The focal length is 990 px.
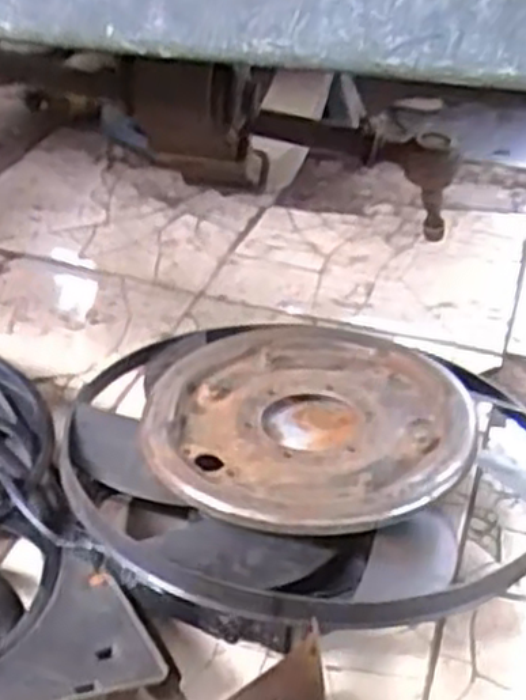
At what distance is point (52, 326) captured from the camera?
3.924ft

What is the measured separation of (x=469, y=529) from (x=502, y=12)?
1.872ft

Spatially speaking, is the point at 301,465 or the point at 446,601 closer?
the point at 446,601

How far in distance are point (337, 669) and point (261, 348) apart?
33.0 centimetres

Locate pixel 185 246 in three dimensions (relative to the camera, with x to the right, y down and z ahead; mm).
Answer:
(-105, -138, 1371)

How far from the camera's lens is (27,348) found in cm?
115.2

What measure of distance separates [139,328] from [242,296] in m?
0.149

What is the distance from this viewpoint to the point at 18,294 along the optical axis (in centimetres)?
124.2

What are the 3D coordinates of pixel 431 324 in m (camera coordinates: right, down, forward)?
(0.212, -0.030, 1.234)

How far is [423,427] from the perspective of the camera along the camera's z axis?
87.7cm

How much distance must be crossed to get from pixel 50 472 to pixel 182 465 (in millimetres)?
157

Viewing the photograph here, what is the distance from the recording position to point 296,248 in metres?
1.385

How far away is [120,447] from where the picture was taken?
87.7 cm

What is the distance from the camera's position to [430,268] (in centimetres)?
132.4

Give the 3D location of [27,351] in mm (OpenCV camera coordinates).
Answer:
(-269, 4, 1149)

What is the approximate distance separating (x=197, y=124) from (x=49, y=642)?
0.410 m

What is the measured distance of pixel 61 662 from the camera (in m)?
0.745

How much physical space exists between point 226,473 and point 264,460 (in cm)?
3.6

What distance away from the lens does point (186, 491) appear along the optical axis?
81.8 cm
